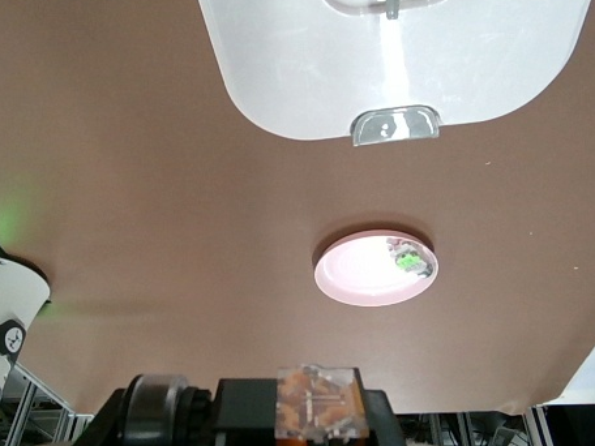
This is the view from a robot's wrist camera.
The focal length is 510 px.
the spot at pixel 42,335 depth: 97.3 cm
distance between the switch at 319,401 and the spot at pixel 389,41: 26.6 cm
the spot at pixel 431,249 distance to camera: 75.5 cm
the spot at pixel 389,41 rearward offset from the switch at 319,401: 20.1 cm
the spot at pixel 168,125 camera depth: 58.0 cm
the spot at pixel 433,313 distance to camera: 90.2 cm
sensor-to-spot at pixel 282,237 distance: 73.7 cm
